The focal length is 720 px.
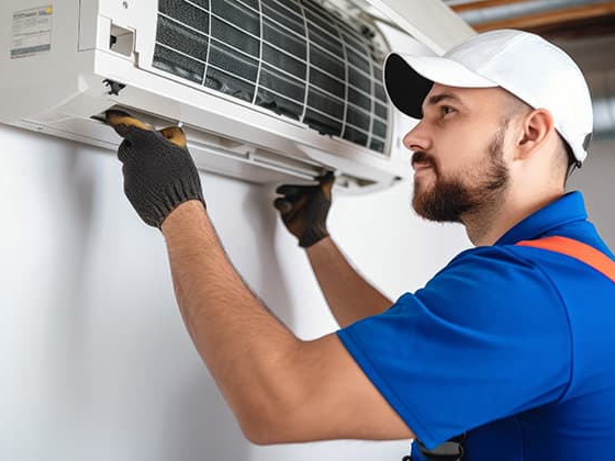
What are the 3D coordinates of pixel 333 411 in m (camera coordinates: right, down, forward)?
(0.03, 0.19, 0.77)

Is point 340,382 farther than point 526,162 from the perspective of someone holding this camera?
No

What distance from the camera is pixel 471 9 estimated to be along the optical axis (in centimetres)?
236

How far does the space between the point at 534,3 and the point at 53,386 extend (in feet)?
6.08

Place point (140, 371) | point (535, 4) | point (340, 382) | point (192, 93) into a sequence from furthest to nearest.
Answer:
point (535, 4) > point (140, 371) > point (192, 93) > point (340, 382)

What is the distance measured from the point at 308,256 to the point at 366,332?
710 mm

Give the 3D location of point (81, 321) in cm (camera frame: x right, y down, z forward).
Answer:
(-33, 13, 108)

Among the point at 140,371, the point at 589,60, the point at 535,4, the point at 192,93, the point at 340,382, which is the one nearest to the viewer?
the point at 340,382

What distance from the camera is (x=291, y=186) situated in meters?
1.47

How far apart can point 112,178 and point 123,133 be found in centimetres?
19

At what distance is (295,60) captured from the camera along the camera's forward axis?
3.76 feet

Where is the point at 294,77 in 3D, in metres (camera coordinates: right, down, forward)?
(-0.02, -0.24, 1.14)

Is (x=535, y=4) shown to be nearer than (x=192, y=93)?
No

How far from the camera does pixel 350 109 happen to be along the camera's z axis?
1296 millimetres

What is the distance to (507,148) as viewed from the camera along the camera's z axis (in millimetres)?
1078

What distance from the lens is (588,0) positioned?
7.08 feet

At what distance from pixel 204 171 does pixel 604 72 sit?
6.00 feet

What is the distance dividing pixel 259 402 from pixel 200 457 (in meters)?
0.56

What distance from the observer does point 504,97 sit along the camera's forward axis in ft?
3.52

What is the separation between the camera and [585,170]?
9.38ft

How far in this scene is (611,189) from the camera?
280 centimetres

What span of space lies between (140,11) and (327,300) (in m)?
0.76

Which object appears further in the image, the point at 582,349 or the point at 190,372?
the point at 190,372
